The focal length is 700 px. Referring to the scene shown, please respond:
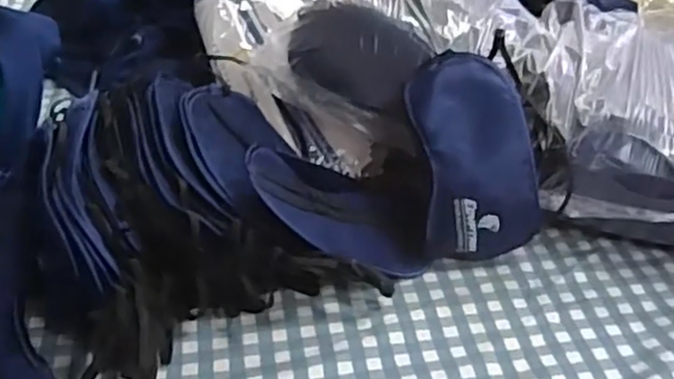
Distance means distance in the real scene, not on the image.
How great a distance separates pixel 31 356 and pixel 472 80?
14.18 inches

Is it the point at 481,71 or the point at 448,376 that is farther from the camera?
the point at 481,71

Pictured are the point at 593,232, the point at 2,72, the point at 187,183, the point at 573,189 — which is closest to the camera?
the point at 2,72

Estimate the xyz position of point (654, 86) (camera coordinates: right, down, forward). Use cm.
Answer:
(26.7, -8.6, 59.1)

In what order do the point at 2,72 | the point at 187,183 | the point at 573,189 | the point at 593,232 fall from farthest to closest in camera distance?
1. the point at 593,232
2. the point at 573,189
3. the point at 187,183
4. the point at 2,72

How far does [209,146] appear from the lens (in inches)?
20.82

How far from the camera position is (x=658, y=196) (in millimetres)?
523

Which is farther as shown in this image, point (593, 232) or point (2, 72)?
point (593, 232)

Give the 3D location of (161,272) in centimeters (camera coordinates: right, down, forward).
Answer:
(-11.5, 5.4, 45.9)

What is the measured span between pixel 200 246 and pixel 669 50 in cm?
47.4

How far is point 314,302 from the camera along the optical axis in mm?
513

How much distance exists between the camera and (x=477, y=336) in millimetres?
495

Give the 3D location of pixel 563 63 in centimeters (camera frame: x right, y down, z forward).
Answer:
(19.0, -10.6, 59.0)

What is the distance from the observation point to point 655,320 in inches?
20.43

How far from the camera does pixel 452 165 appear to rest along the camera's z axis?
1.698 feet

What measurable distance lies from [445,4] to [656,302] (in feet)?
0.95

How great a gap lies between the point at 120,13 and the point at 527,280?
1.580 ft

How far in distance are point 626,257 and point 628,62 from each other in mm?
172

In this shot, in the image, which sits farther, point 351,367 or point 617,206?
point 617,206

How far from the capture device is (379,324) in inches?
19.73

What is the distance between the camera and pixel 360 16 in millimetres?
561

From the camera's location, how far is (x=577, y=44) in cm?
62.2

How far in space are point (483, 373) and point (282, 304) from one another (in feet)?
0.49
